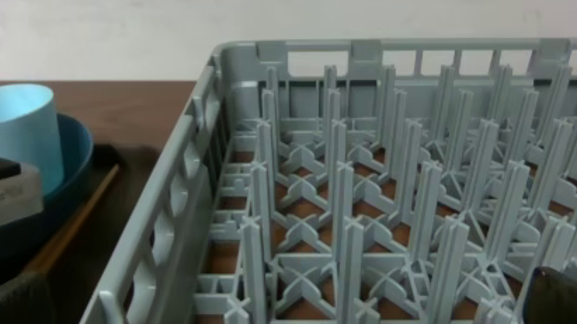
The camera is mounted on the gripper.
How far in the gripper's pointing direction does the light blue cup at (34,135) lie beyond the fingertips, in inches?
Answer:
approximately 9.9 in
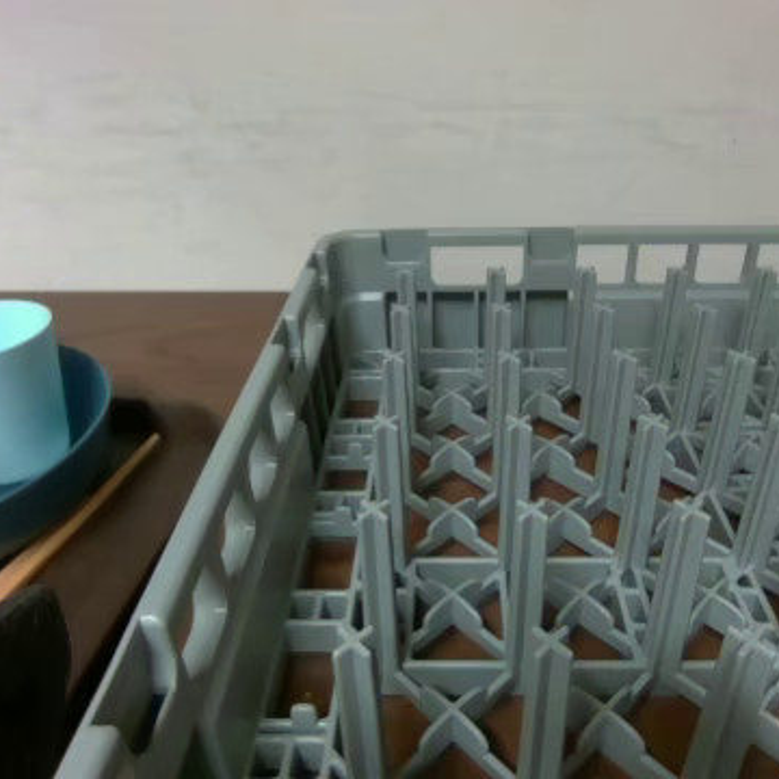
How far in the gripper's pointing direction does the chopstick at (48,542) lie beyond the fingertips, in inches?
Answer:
approximately 8.1 in
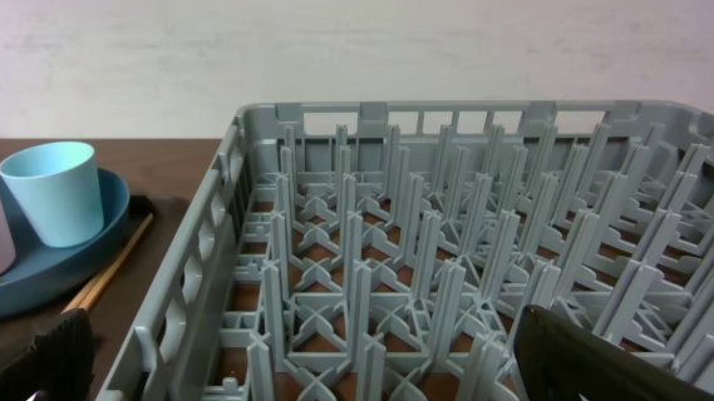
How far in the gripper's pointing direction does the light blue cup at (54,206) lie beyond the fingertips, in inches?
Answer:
approximately 9.4 in
